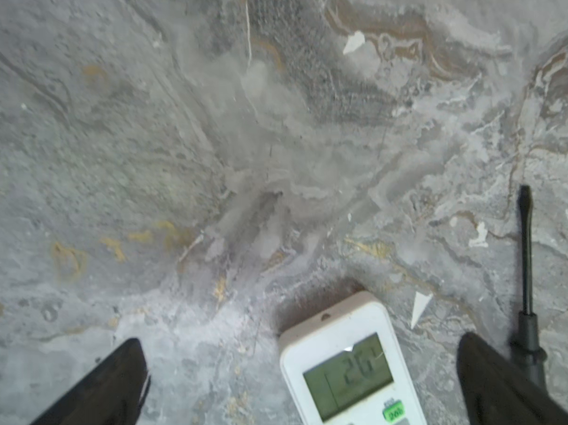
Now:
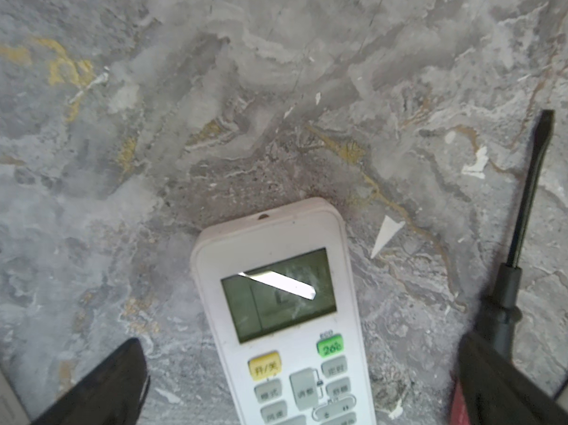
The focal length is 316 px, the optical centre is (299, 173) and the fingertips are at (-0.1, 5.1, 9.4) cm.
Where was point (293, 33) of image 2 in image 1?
[325, 177]
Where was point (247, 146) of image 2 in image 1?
[304, 263]
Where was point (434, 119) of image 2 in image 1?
[438, 211]
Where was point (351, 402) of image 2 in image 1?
out of view
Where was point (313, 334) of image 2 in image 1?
[378, 404]
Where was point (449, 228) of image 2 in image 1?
[469, 291]
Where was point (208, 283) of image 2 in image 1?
[294, 378]
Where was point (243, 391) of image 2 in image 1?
out of view
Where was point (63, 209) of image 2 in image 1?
[178, 338]
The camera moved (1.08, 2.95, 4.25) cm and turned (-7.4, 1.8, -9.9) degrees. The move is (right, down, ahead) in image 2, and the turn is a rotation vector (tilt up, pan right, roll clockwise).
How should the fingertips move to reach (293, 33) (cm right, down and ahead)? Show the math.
Match in image 1: (325, 177)
Lens distortion: small, but non-square pixels can throw off triangulation
Depth by eye ≈ 11.0 cm
Right of the camera ≈ -0.2 cm
Down from the camera ≈ -4.6 cm
From the fingertips = (right, down, depth) − fingertips = (-0.2, -4.6, 11.0) − (-0.1, 5.1, 9.4) = (-0.1, -9.7, 1.6) cm
Between the fingers? no
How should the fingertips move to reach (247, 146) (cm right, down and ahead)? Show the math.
Match in image 1: (304, 263)
Lens distortion: small, but non-square pixels can throw off triangulation
Depth by eye ≈ 11.5 cm
Right of the camera = (x − centre x) × depth ÷ focal length = (247 − 299) × 11.5 ÷ 316 = -1.9 cm
Down from the camera = (y − centre y) × depth ÷ focal length = (146 − 173) × 11.5 ÷ 316 = -1.0 cm
From the fingertips = (right, down, depth) − fingertips = (-1.9, -1.0, 11.5) − (-0.1, 5.1, 9.4) = (-1.8, -6.1, 2.1) cm
Between the fingers? no
